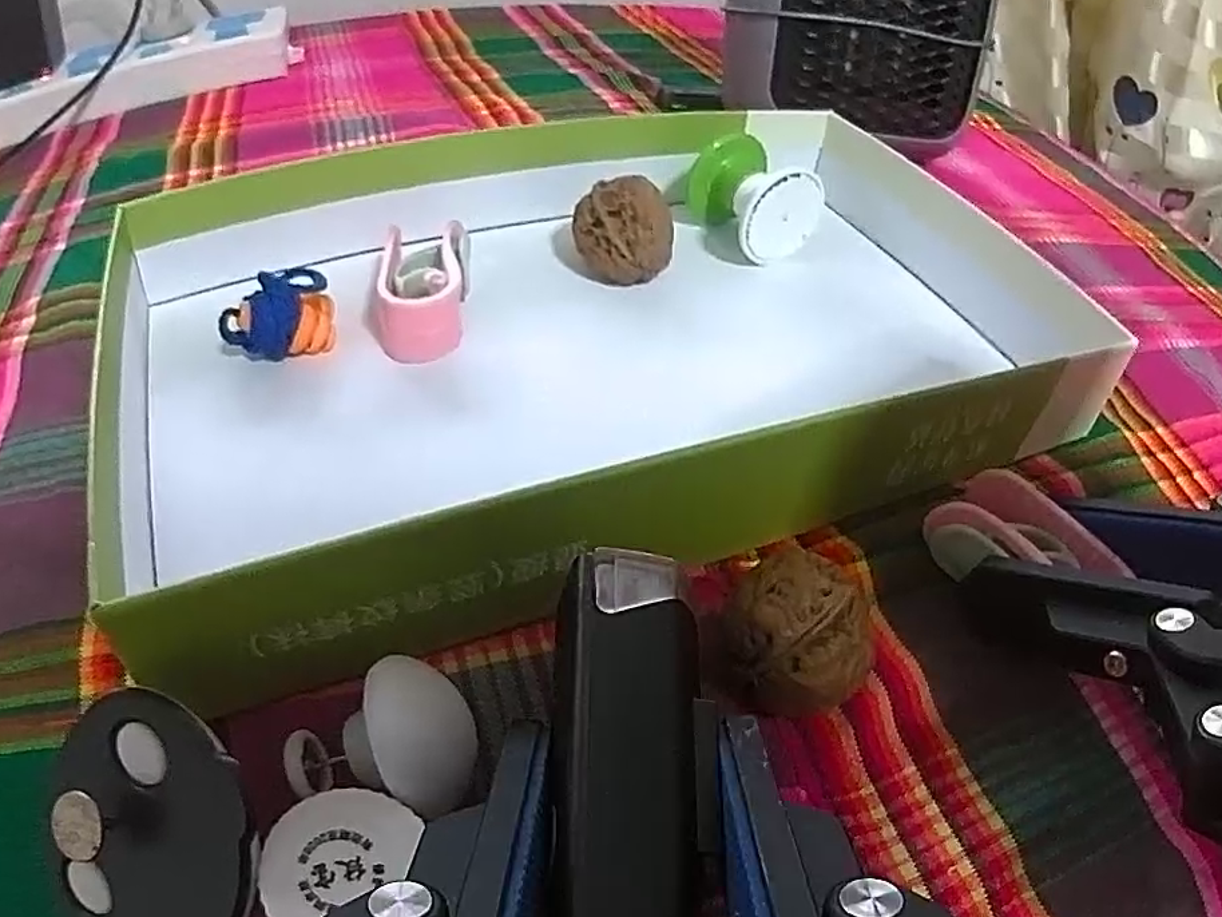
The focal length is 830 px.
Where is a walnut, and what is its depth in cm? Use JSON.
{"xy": [618, 225], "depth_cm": 21.5}
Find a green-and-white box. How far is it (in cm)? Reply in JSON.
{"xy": [298, 520], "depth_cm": 16.2}
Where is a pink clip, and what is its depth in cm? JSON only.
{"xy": [417, 290], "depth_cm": 20.1}
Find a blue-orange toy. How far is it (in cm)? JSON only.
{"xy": [284, 321], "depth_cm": 18.3}
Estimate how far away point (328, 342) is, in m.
0.195
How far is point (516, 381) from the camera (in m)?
0.197
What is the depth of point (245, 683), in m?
0.125
